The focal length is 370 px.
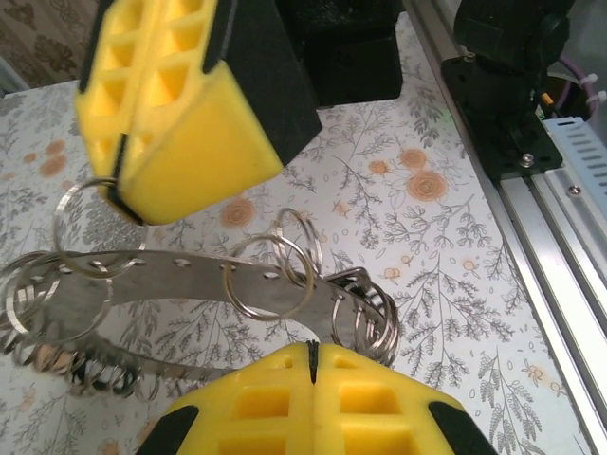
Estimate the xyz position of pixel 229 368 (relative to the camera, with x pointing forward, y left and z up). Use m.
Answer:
(0.313, 0.065, -0.119)

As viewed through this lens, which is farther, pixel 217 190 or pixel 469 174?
pixel 469 174

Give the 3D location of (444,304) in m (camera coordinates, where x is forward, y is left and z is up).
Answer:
(0.311, -0.116, -0.065)

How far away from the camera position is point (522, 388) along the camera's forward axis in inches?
10.53

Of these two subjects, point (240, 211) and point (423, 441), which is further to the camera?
point (240, 211)

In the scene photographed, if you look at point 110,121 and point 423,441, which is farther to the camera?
point 110,121

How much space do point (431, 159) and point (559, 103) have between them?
16.8 centimetres

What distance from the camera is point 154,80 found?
0.088 m

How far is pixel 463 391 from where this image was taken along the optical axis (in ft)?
0.896

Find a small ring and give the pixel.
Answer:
[56, 221]

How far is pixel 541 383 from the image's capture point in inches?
10.50

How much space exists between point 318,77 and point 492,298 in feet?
0.841

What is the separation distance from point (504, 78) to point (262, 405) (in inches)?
15.19

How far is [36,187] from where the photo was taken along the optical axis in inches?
19.43

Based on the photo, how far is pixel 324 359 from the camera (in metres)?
0.081

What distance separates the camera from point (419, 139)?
41.9cm

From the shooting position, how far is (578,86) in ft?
1.376

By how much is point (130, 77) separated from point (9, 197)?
0.535 metres
